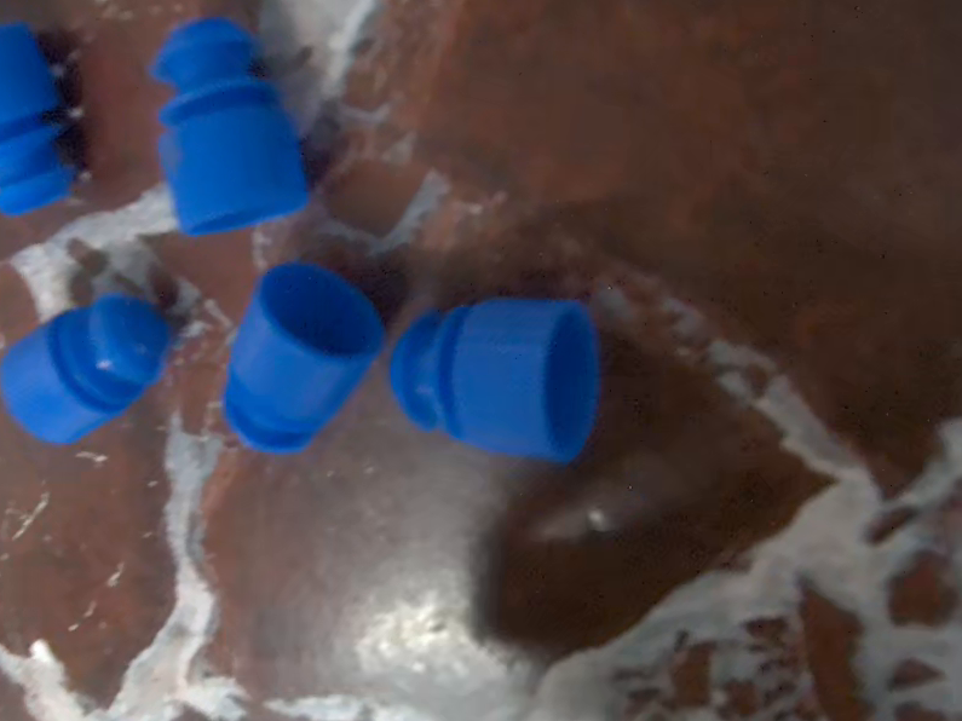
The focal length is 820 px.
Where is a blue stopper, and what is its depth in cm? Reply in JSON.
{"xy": [497, 362], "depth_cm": 8.1}
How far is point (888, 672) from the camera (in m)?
0.089
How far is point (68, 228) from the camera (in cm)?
11.9
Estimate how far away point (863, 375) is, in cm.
8.1
